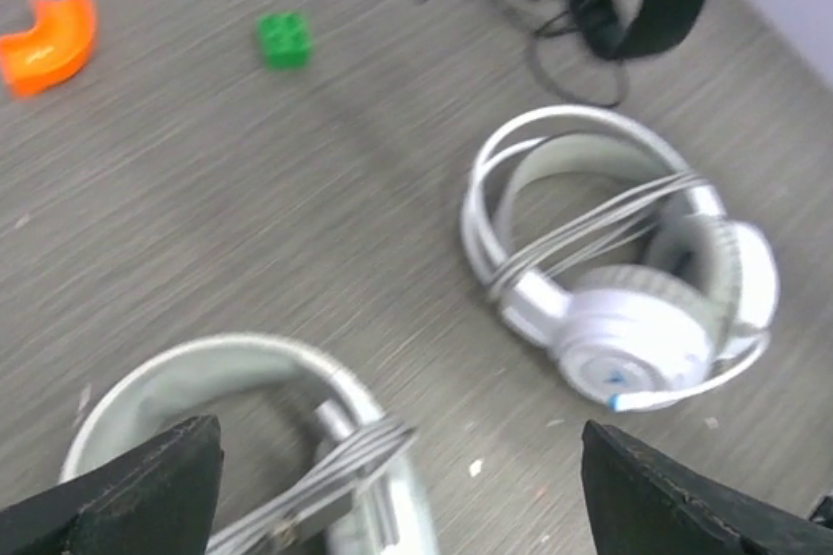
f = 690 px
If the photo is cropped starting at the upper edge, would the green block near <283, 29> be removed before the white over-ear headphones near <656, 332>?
yes

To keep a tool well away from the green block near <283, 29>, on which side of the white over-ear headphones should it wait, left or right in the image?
right

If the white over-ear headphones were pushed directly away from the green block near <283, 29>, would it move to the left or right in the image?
right

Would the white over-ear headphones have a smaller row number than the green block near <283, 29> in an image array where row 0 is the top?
no

